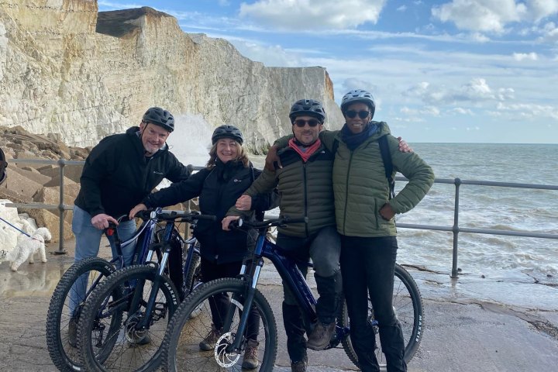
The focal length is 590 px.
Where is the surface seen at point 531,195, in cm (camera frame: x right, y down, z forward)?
(999, 38, 2319)

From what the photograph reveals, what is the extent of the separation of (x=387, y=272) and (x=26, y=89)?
29905 millimetres

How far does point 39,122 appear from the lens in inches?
1217

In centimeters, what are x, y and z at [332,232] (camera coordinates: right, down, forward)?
(33, 28, 359)

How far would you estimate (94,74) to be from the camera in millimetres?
36219

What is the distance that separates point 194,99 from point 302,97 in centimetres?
2574

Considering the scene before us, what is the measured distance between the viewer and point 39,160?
23.2 ft

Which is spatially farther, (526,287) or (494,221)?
(494,221)

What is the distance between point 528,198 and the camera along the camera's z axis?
71.4ft

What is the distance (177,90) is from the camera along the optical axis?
1929 inches

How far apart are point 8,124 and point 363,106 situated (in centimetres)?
2810

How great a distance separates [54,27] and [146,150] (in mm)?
32364

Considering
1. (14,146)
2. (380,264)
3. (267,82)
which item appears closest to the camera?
(380,264)

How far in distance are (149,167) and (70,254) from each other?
326 cm

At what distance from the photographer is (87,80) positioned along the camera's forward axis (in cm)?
3559

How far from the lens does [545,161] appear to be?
63.9 m

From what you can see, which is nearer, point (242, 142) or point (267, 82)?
point (242, 142)

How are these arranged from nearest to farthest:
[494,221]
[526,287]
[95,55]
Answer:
[526,287], [494,221], [95,55]

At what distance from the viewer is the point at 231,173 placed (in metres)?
4.12

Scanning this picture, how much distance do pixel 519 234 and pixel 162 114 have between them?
412 cm

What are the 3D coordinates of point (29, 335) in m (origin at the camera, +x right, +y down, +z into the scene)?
(-1.84, 1.11, 4.32)

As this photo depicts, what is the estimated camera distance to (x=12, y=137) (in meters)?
21.7

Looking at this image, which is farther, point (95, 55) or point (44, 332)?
point (95, 55)
